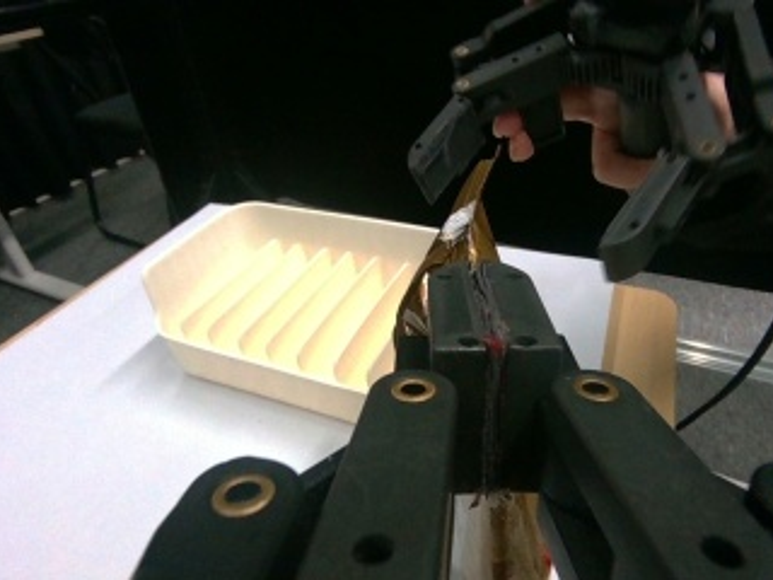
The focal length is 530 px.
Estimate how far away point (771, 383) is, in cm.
134.0
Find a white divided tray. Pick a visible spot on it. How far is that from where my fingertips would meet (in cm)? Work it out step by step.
Where the fingertips would meet: at (469, 325), depth ≈ 11.4 cm
White divided tray: at (276, 288), depth ≈ 42.5 cm
Forward = object depth − fingertip depth = 42.5 − 11.4 = 31.1 cm
Right of the fingertips ≈ -13.0 cm
Down from the fingertips ≈ -0.9 cm
Distance = √(forward² + right² + down²) = √(31.1² + (-13.0)² + (-0.9)²) = 33.7 cm
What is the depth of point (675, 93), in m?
0.184
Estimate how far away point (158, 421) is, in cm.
39.3
